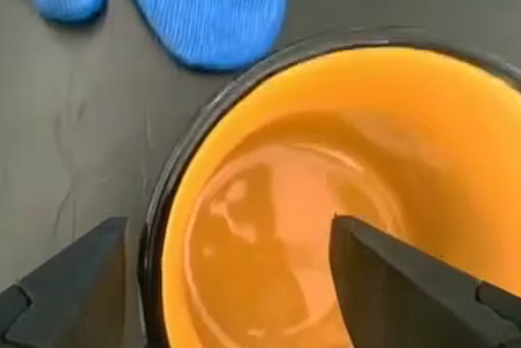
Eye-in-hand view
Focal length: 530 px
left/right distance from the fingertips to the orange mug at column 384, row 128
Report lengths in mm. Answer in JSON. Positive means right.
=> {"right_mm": 49}
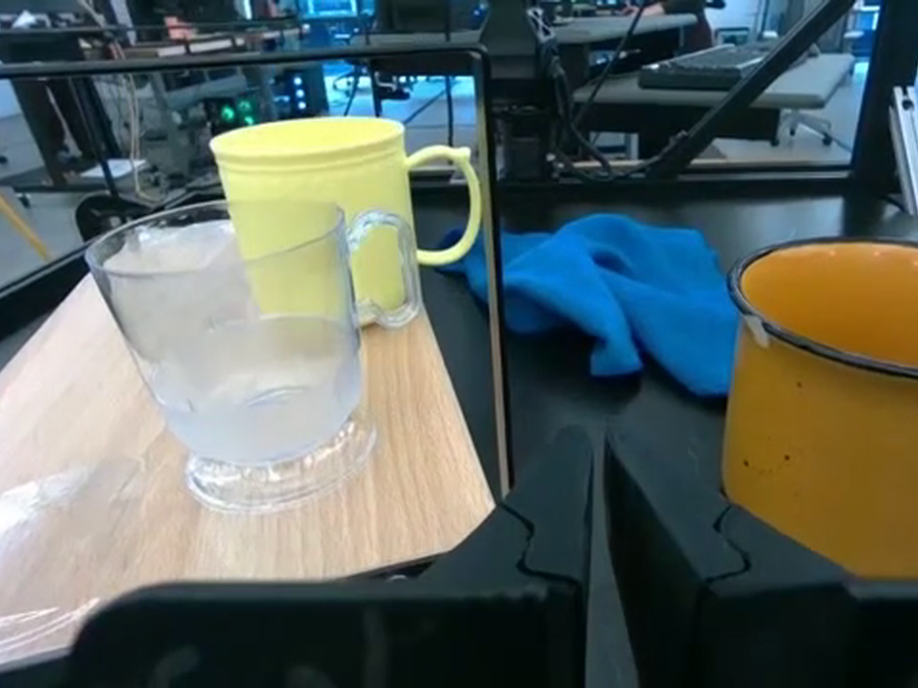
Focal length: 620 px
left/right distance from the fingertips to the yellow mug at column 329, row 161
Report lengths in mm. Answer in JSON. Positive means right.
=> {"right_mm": -105}
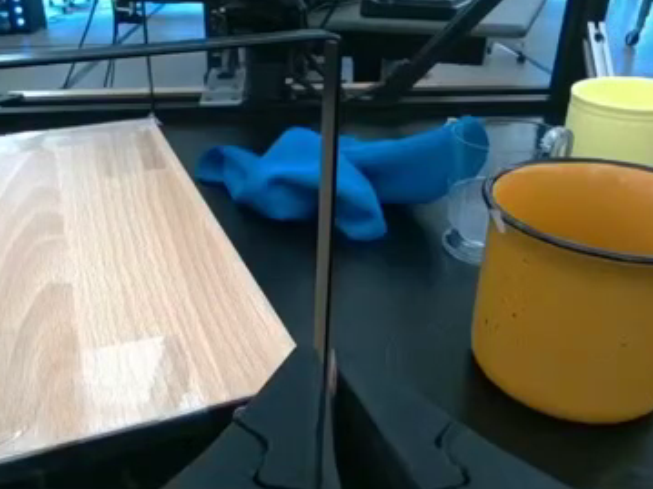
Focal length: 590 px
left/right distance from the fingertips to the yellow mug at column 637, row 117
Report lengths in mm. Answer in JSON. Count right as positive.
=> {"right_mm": 246}
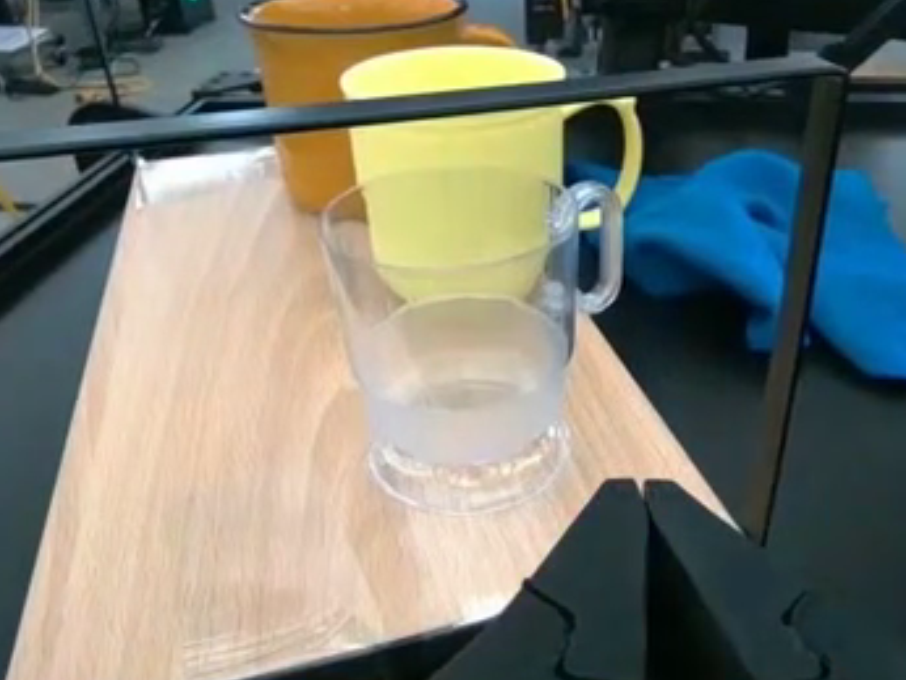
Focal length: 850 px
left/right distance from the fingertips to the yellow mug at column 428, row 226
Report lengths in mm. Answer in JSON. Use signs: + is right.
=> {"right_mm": -54}
